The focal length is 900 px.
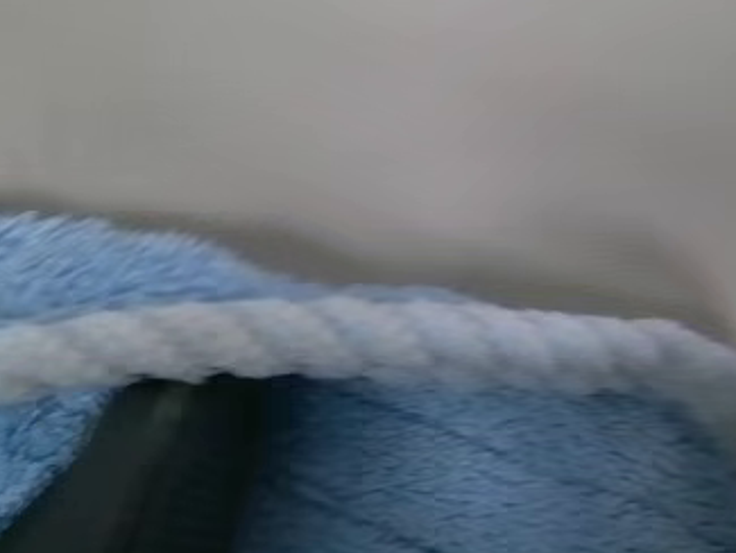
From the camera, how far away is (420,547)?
8.9 cm

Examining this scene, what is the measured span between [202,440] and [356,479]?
22 mm

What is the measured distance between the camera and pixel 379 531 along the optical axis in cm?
9.0

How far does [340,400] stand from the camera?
91 millimetres

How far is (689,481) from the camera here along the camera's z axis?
91 mm

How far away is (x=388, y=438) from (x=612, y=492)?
2.4cm

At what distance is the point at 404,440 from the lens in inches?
3.57

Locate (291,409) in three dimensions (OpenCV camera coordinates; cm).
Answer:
(-0.8, 1.3, 9.1)

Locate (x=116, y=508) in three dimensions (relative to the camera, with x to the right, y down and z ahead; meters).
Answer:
(-0.018, 0.017, 0.065)

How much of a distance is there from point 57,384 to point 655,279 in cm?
6.6

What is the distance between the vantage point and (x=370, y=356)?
8.4cm

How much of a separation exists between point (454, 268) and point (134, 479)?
48 mm

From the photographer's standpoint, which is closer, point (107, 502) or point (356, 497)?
point (107, 502)

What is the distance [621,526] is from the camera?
0.295ft

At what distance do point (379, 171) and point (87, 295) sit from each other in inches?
1.49

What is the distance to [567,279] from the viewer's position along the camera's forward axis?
0.336 feet

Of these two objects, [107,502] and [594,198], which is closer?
[107,502]

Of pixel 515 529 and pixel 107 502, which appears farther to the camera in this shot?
pixel 515 529

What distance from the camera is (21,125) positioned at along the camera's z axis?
0.355ft

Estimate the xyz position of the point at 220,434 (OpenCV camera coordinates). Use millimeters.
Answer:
(-13, 14, 77)
